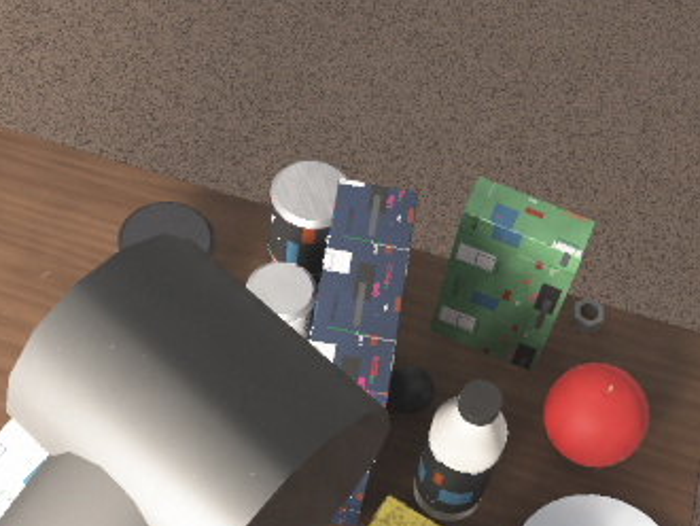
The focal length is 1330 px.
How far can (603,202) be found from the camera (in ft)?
7.878

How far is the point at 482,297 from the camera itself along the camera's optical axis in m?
1.063

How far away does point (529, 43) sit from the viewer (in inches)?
102.20

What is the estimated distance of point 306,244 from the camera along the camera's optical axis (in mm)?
1056

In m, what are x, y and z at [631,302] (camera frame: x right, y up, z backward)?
(0.489, -0.068, -2.288)

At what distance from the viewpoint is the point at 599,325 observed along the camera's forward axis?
3.748 ft

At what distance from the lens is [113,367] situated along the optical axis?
44.8 cm

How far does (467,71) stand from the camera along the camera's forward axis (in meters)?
2.542

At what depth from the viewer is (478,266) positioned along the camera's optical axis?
3.383 feet

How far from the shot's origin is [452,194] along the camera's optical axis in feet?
7.809
